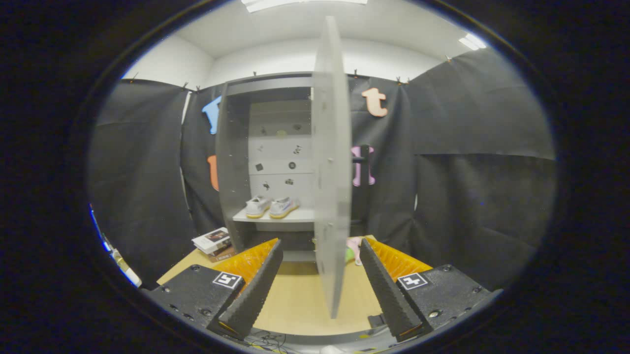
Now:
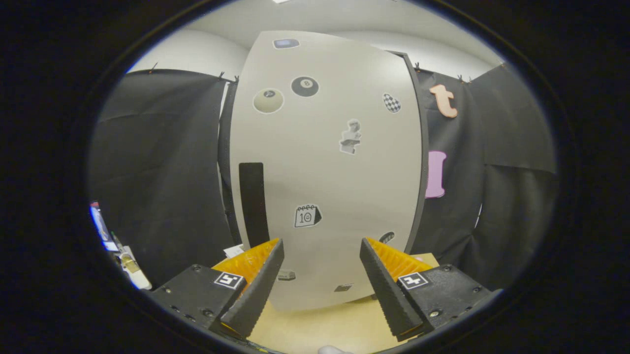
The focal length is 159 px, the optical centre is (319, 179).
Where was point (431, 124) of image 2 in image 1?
[359, 123]
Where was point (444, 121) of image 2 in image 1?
[373, 120]
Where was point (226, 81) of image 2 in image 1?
[189, 91]
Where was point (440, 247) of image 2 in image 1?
[384, 230]
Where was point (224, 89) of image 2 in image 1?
[186, 98]
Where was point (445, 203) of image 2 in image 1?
[379, 191]
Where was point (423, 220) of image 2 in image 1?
[358, 205]
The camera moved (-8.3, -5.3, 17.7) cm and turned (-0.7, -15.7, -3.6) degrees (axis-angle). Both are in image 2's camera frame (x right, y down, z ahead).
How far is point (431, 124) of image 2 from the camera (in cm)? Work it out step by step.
In image 1: (359, 123)
Lens distortion: too large to triangulate
Depth by eye ~ 65.2 cm
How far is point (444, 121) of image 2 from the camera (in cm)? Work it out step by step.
In image 1: (373, 120)
Lens distortion: too large to triangulate
Depth by eye ~ 61.8 cm
